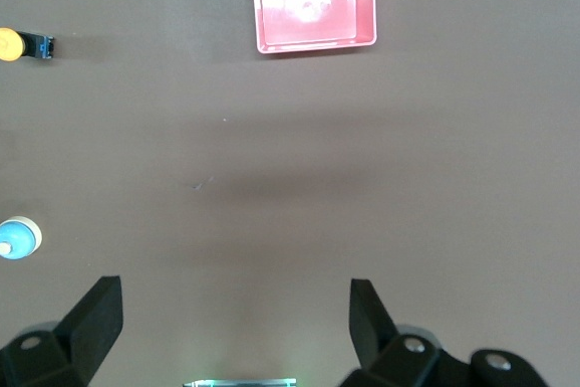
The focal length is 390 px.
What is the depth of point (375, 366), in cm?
9.5
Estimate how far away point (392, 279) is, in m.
0.623
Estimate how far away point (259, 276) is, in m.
0.623
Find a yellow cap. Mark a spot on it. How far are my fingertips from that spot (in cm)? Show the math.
Where the fingertips would meet: pixel (239, 289), depth ≈ 16.4 cm
Yellow cap: pixel (5, 40), depth ≈ 45.9 cm
Forward = object depth − fingertip depth = 45.9 − 16.4 = 29.5 cm
Right of the fingertips ≈ -30.0 cm
Down from the fingertips ≈ -18.7 cm
Distance = √(forward² + right² + down²) = √(29.5² + (-30.0)² + (-18.7)²) = 46.0 cm
